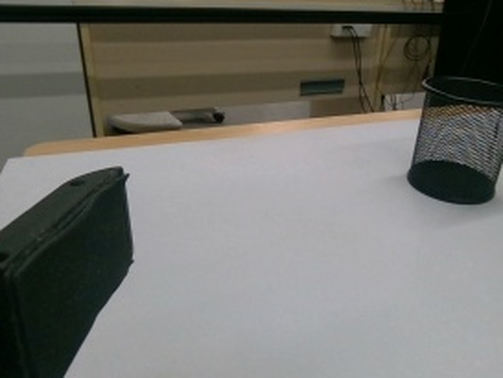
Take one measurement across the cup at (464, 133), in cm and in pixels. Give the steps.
True size ≈ 12.3 cm
Edge pixels: (451, 201), (476, 79)
Apparent size = sqrt((476 - 451)^2 + (201 - 79)^2) = 125 px
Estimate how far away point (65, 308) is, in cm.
6.5
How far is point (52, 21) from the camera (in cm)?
95.7
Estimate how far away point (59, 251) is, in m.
0.064
